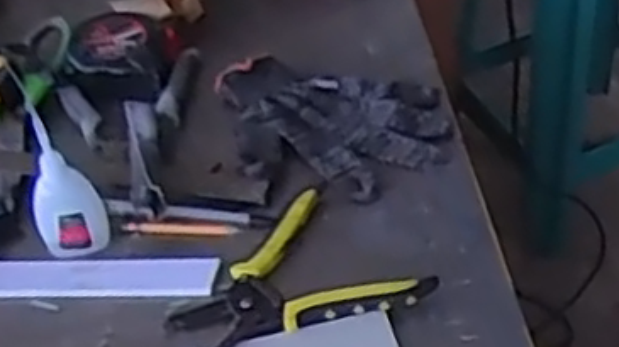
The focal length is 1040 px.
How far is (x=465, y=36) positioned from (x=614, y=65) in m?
0.490

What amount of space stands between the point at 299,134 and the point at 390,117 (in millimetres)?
74

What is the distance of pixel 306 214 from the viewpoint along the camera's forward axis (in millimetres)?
746

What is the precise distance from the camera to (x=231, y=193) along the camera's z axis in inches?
30.15

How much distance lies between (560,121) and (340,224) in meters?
1.220

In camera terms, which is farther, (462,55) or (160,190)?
(462,55)

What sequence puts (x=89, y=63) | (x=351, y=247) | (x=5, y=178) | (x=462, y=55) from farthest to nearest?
(x=462, y=55), (x=89, y=63), (x=5, y=178), (x=351, y=247)

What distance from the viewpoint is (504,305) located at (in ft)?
2.204

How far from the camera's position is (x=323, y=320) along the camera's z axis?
66.5 cm

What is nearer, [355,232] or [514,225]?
[355,232]

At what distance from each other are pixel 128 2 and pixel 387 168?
0.286 meters

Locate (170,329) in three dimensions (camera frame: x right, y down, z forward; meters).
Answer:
(-0.090, 0.101, 0.682)

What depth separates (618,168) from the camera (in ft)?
5.816

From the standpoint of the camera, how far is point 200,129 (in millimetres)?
838

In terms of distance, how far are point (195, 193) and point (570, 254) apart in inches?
47.60

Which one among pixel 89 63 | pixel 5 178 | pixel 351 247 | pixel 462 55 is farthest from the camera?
pixel 462 55

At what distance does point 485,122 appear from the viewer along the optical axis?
6.032 ft

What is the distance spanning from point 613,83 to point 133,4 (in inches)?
55.84

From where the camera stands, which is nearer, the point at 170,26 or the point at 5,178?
the point at 5,178

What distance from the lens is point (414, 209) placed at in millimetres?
750

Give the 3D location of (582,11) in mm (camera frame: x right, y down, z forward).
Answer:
(465, -279, 1752)

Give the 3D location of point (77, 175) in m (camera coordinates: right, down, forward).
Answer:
(-0.154, 0.002, 0.716)

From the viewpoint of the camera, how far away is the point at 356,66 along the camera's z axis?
0.897 metres
